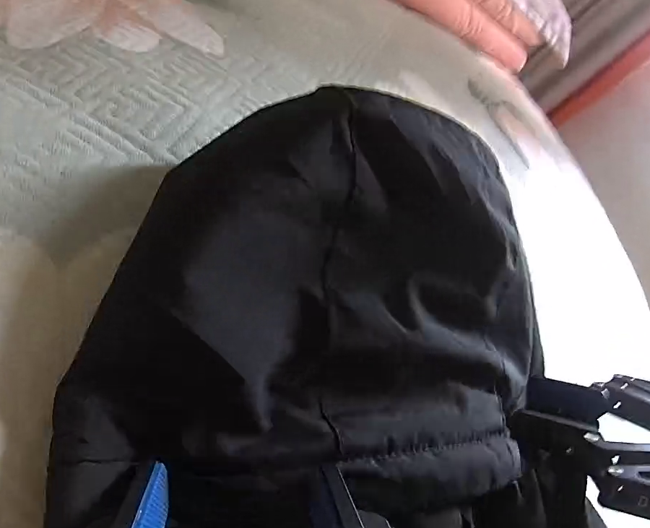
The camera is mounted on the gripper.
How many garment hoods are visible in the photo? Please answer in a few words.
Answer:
One hood.
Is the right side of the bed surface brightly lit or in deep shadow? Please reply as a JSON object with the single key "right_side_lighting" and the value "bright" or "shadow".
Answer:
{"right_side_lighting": "bright"}
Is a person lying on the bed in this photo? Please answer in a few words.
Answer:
No, there is not.
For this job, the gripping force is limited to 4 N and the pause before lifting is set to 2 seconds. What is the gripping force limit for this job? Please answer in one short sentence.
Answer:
The gripping force limit is 4 N.
what is distance of the black hooded jacket near (310, 329) to the camera
Answer:
13 cm
